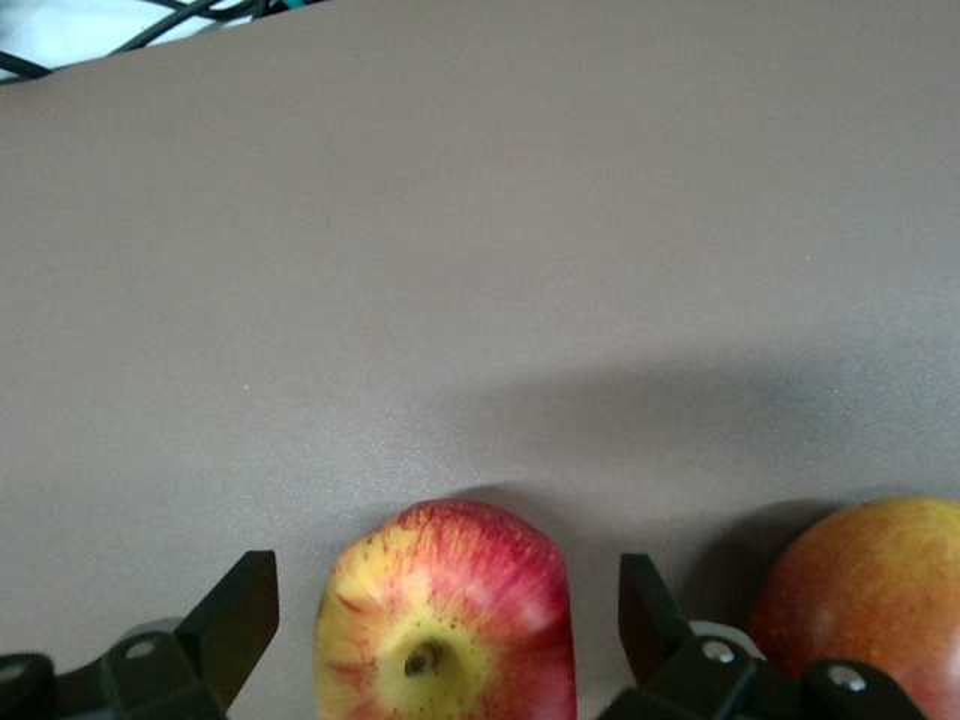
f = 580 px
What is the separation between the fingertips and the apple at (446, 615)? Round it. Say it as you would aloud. three centimetres
